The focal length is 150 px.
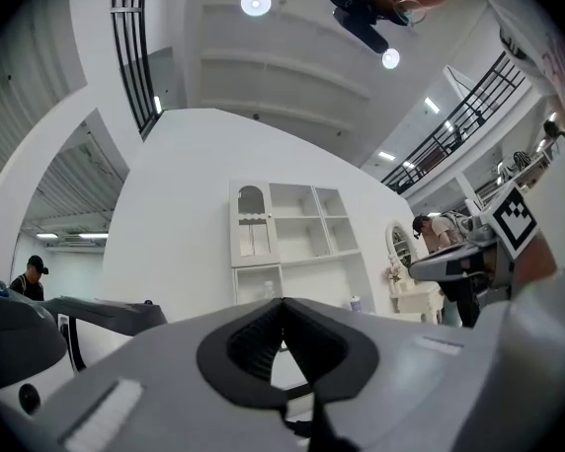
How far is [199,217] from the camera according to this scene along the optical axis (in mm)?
1149

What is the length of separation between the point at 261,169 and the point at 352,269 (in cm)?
137.7

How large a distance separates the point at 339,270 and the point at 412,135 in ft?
21.305

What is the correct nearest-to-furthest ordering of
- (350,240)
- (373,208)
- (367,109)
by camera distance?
(350,240), (373,208), (367,109)

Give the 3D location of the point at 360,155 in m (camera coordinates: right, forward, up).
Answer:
(3.198, 5.433, 2.939)

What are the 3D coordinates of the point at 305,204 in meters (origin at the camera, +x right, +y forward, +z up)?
(0.223, 1.416, 0.205)

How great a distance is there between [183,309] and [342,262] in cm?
137.5

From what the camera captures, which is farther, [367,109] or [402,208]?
[367,109]

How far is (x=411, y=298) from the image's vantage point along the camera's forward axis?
1.115 meters

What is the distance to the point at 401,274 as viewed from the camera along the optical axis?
1371 mm

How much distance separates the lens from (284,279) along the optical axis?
44.81 inches

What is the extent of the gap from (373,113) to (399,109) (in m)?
1.002

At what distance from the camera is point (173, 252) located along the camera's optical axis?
0.980 metres

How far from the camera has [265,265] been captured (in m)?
0.884

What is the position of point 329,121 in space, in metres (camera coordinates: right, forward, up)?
(1.565, 4.308, 3.519)

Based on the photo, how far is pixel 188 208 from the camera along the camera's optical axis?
3.786 feet

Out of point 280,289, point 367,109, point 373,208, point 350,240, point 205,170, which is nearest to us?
point 280,289

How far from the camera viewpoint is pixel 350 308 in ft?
3.823

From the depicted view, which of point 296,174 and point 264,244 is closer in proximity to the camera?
point 264,244

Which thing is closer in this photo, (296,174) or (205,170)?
(205,170)

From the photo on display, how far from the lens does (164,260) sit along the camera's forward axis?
36.83 inches

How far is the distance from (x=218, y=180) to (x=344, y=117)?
500.2cm

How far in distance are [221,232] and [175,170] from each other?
2.842 feet
